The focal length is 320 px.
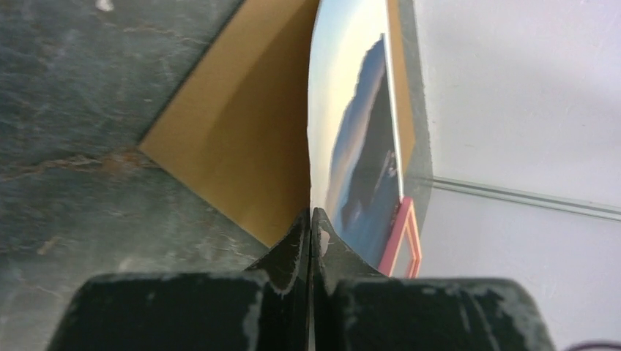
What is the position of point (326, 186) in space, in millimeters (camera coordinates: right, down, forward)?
(10, 8, 274)

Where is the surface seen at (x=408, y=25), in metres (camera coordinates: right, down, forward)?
(0.125, -0.203, 0.423)

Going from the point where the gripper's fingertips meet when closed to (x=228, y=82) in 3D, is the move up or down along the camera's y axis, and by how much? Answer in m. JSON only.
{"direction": "up", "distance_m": 0.067}

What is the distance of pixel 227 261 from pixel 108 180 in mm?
87

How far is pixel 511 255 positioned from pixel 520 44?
0.570 metres

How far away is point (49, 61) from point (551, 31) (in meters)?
0.552

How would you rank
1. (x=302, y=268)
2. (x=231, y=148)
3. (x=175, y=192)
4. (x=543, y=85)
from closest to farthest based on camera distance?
(x=302, y=268)
(x=175, y=192)
(x=231, y=148)
(x=543, y=85)

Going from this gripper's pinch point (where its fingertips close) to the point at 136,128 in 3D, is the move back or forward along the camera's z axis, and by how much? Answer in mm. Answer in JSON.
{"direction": "back", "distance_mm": 24}

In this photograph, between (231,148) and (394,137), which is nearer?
(231,148)

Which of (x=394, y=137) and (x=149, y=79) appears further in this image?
(x=394, y=137)

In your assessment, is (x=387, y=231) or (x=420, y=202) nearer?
(x=387, y=231)

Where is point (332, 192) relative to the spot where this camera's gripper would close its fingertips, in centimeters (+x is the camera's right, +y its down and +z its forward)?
(1.7, -0.4, 13.5)

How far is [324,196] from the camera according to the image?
0.272m

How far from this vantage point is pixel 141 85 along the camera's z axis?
0.123 metres

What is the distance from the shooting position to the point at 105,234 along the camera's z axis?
0.121 m

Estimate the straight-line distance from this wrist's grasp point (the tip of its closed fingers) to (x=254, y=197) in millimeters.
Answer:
60

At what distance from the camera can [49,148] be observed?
0.101m

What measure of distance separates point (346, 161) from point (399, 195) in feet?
0.807

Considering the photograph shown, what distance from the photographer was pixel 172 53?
133 mm

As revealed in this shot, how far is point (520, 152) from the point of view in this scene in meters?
0.698

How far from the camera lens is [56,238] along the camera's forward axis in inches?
4.21

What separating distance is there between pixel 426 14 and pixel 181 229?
0.475 meters

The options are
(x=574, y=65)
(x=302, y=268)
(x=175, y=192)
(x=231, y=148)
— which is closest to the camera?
(x=302, y=268)

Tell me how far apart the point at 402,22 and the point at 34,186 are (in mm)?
406

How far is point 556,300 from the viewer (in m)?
0.741

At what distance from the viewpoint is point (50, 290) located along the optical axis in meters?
0.109

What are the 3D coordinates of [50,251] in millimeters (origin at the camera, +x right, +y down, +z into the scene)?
(-90, 25, 106)
